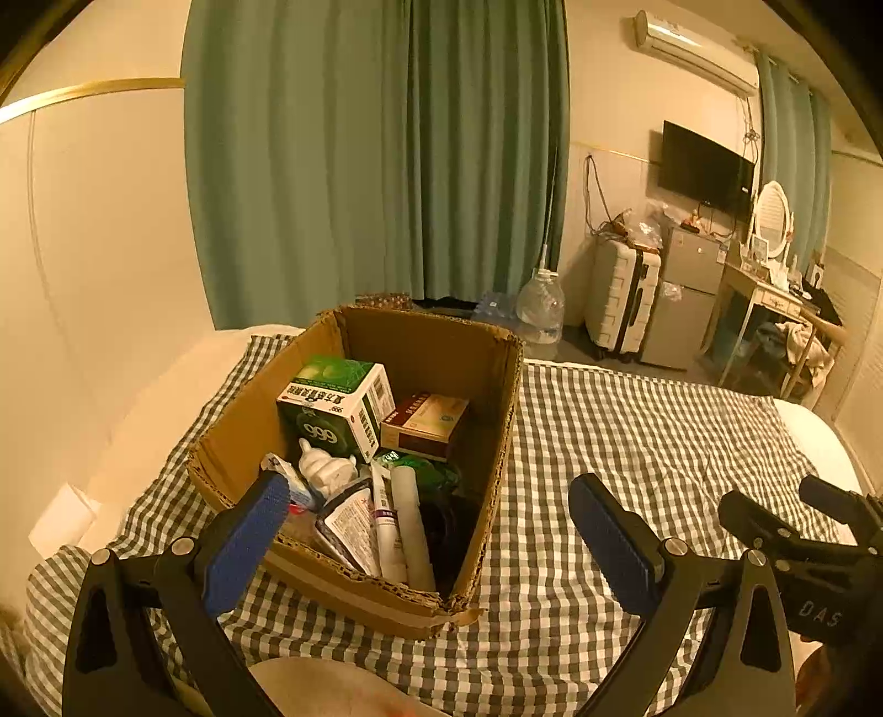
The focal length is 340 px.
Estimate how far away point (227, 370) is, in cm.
45.5
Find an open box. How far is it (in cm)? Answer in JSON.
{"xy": [354, 579], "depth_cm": 15.6}
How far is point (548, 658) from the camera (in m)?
0.184
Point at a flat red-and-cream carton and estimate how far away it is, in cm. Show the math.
Location: (428, 422)
Endpoints: (389, 415), (453, 430)
Apparent size = sqrt((453 - 389)**2 + (430 - 415)**2) = 66 px
Physical size ~ 7.1 cm
Depth = focal length * physical size / apparent size = 340 * 7.1 / 66 = 36.6 cm
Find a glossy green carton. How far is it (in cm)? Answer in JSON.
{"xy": [334, 411], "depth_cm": 30.3}
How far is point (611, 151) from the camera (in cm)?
137.3
